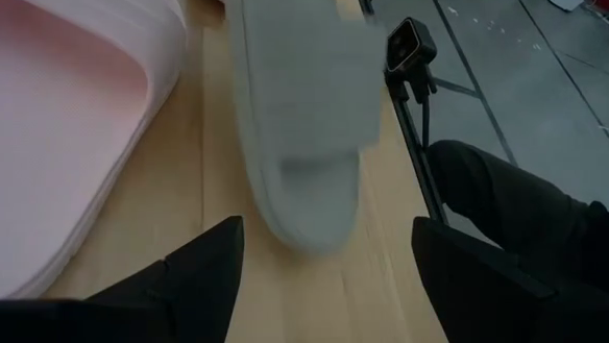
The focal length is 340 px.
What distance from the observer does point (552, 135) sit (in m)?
2.49

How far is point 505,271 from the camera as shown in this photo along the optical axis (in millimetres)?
68

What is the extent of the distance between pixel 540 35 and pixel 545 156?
1.95 metres

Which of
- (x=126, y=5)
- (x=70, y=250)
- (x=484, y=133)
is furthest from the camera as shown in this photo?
(x=484, y=133)

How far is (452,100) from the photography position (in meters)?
2.11

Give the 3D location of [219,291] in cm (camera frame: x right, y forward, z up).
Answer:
(-2.1, 8.2, -3.0)

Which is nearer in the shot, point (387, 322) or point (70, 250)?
point (70, 250)

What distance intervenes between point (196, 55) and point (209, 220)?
0.15 metres

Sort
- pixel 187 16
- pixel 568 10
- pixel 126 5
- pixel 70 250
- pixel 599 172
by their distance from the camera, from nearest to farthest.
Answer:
pixel 70 250
pixel 126 5
pixel 187 16
pixel 599 172
pixel 568 10

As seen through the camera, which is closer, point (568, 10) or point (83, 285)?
point (83, 285)

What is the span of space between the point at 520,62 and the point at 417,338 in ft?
11.07

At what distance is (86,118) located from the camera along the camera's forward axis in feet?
0.70

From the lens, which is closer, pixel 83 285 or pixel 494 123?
pixel 83 285

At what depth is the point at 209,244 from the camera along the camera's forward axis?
83 millimetres

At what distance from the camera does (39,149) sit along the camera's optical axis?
0.643 ft

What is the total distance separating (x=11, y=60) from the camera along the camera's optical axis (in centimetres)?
19.7

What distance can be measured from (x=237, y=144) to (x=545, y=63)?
3835 mm

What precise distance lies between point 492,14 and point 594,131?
1.38 meters

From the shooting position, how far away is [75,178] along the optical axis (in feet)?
0.65

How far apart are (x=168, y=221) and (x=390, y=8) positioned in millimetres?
2543

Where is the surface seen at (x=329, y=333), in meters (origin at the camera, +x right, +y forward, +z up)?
(0.016, 0.227, -0.110)

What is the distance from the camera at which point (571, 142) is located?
8.470 ft

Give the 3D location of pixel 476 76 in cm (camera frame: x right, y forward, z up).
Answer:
(121.2, 240.6, 67.1)
